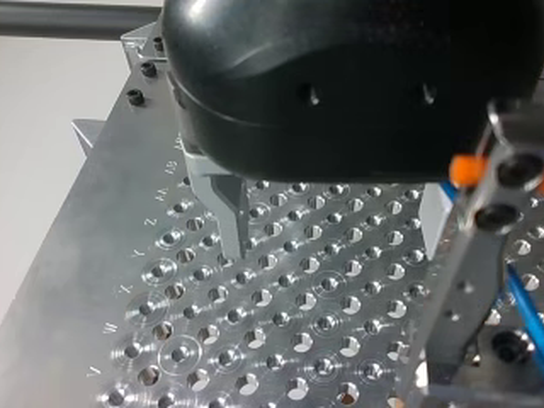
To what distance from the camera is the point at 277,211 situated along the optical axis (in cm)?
26.6

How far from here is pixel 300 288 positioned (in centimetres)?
23.4

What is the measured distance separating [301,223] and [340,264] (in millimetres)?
31

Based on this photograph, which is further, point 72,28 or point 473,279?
point 72,28

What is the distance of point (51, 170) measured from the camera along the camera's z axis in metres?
0.348

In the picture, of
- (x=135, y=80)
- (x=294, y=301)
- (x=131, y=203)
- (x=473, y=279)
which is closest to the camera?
(x=473, y=279)

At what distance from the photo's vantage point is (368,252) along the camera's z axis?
0.248 meters

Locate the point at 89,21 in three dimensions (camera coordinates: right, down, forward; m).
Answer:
(-0.158, -0.159, 0.465)

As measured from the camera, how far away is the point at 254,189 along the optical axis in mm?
277

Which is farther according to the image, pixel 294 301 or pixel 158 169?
pixel 158 169

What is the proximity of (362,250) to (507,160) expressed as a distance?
20.3 cm

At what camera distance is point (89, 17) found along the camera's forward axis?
0.465m

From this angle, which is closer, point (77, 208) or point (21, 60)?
point (77, 208)

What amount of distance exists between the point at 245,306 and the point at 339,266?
4.8 centimetres

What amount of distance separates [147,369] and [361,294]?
0.097 m

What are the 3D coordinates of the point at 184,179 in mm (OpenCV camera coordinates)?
(-48, -13, 286)

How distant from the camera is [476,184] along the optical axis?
0.051m

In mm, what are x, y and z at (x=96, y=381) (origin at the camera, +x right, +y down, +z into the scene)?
(-71, 72, 212)

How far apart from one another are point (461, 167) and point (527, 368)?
4.7cm

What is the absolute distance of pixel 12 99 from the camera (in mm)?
405

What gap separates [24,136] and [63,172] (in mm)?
53

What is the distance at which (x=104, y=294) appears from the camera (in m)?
0.239

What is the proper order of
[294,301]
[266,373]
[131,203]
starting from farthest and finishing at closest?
[131,203]
[294,301]
[266,373]
